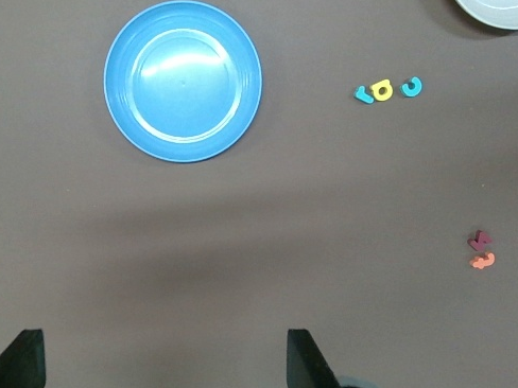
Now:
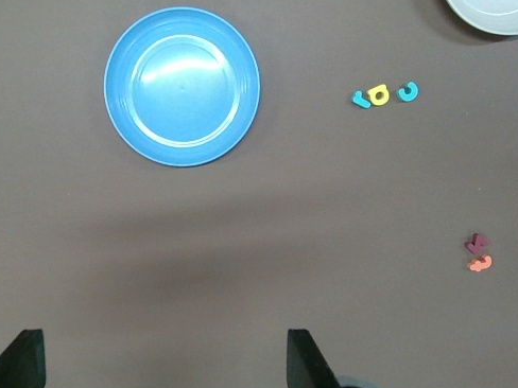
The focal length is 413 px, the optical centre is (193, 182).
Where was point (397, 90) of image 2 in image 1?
[401, 85]
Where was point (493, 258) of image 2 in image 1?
[495, 255]
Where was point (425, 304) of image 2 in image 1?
[427, 302]
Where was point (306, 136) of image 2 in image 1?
[308, 131]
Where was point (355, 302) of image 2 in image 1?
[357, 300]
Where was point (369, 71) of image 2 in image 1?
[373, 66]
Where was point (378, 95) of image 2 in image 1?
[381, 91]
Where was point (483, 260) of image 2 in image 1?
[486, 257]
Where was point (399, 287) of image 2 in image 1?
[402, 285]
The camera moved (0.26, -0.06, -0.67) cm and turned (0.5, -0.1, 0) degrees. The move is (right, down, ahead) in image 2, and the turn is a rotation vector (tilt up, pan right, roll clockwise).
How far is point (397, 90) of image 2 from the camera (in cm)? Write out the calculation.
Match in image 1: (401, 85)
Lens distortion: small
Corrected for the turn = (401, 85) rotated by (-0.5, 0.1, 0) degrees = (401, 89)
Disparity in x = 401 − 397 = 4 px, too small to triangulate
Depth by eye ≈ 54.3 cm
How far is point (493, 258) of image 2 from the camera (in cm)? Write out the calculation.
Match in image 1: (495, 255)
Lens distortion: small
Corrected for the turn = (495, 255) rotated by (-0.5, 0.1, 0) degrees = (497, 259)
Disparity in x = 497 − 493 = 4 px, too small to triangulate
Depth by eye ≈ 57.9 cm
